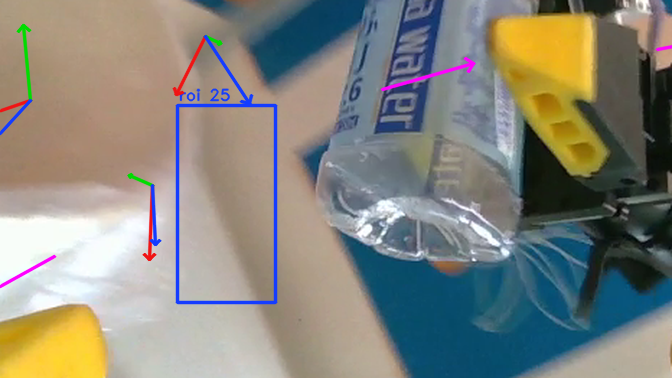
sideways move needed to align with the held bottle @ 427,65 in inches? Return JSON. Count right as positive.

{"right_in": 0.5}

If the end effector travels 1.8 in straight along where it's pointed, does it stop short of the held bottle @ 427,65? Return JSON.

{"value": true}

